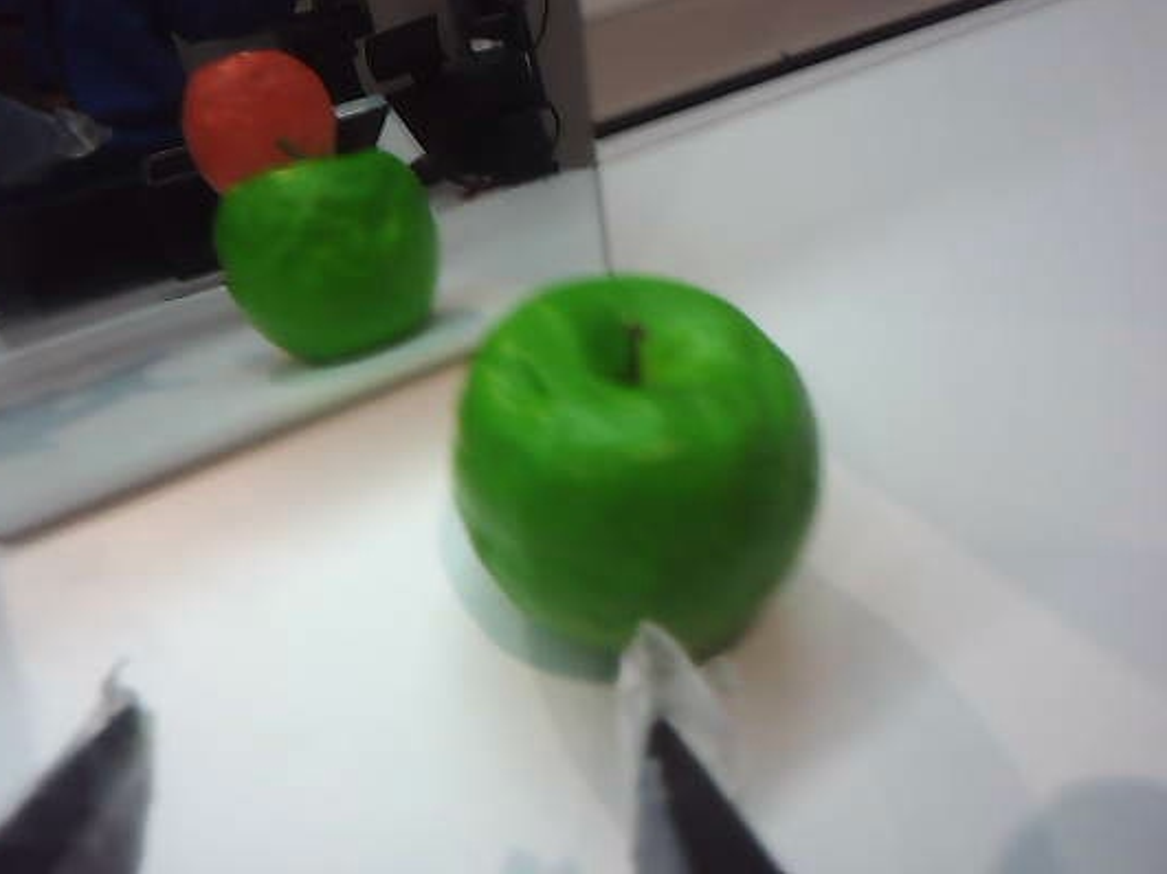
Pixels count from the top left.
Question: Teleop here, how wide is the apple near (636, 460) so I can set the jaws? Roughly is fine. Write numbers in words.
Answer: eight centimetres

Question: Please tell me the depth of the apple near (636, 460) as seen from the camera. Roughly is fine. Write numbers in words.
Answer: nineteen centimetres

